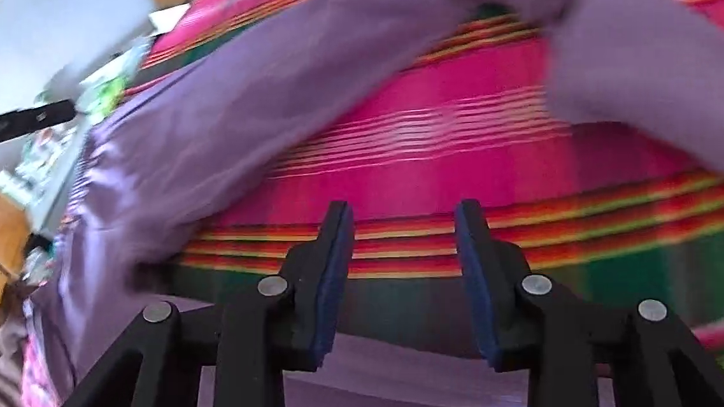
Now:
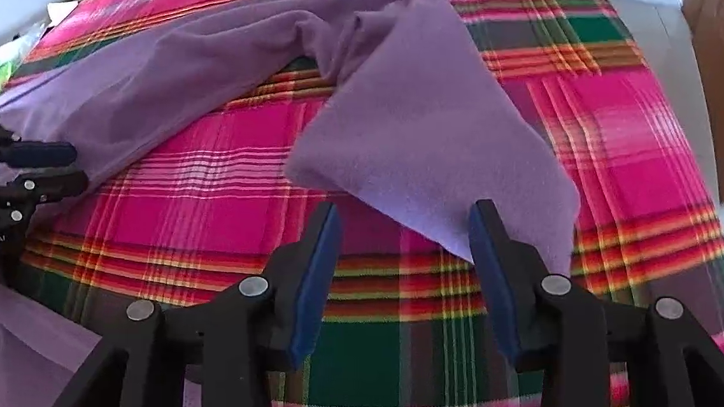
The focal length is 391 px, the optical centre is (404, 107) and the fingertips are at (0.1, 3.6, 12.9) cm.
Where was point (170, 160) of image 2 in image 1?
[367, 127]
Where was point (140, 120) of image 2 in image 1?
[320, 90]
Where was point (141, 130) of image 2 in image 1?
[321, 101]
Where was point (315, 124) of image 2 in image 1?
[571, 59]
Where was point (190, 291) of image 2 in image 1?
[437, 259]
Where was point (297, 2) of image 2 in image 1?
out of view
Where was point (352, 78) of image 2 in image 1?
[578, 11]
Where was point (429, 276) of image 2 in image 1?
[680, 196]
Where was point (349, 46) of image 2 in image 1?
out of view
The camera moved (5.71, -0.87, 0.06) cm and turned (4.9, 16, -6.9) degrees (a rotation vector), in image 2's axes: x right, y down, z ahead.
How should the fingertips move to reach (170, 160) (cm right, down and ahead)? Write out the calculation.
Same point in image 1: (367, 127)
Lens distortion: too large to triangulate
Depth ≈ 19.7 cm
Right of the camera ≈ -13.7 cm
Down from the camera ≈ 3.1 cm
Offset = (right, down, depth) − fingertips = (-13.7, 3.1, 19.7) − (0.1, 3.6, 12.9) = (-13.8, -0.5, 6.8) cm
Between the fingers? no
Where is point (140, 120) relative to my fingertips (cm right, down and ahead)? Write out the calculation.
Same point in image 1: (320, 90)
Lens distortion: too large to triangulate
Depth ≈ 21.0 cm
Right of the camera ≈ -17.0 cm
Down from the camera ≈ 0.8 cm
Offset = (right, down, depth) − fingertips = (-17.0, 0.8, 21.0) − (0.1, 3.6, 12.9) = (-17.1, -2.8, 8.1) cm
Between the fingers? no
